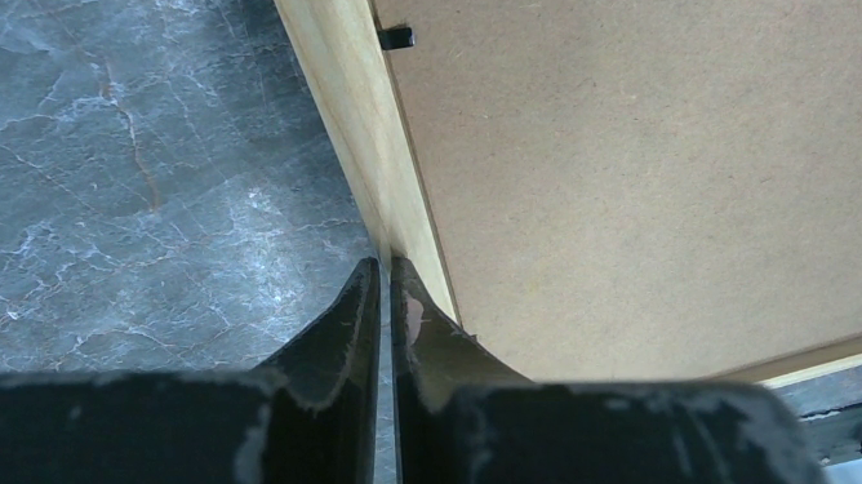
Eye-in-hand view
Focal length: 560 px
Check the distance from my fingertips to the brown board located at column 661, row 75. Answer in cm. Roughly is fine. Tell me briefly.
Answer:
The brown board located at column 661, row 75 sits 8 centimeters from the gripper's fingertips.
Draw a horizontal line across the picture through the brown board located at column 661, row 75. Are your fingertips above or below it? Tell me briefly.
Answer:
The fingertips appear below the brown board located at column 661, row 75 in the picture.
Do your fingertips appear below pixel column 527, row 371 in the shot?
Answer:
No.
